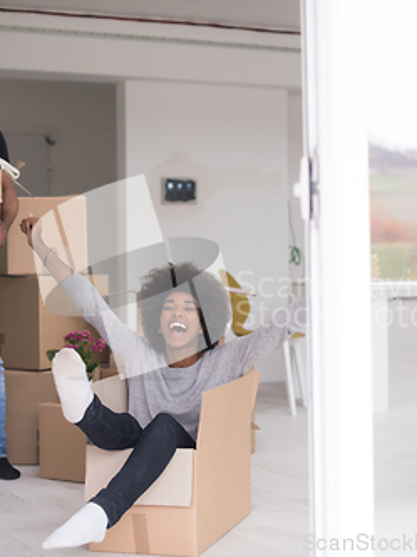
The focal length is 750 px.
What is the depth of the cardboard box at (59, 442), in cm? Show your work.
Endpoints: (58, 403), (58, 480)
Real size ≈ 26.9 cm
Size in the image = 480 - 403 = 77 px
Depth = focal length * real size / size in the image = 750 * 26.9 / 77 = 262.0 cm
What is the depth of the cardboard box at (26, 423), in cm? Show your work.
Endpoints: (31, 371), (33, 464)
Real size ≈ 35.5 cm
Size in the image = sqrt((33 - 31)^2 + (464 - 371)^2) = 93 px
Depth = focal length * real size / size in the image = 750 * 35.5 / 93 = 286.3 cm
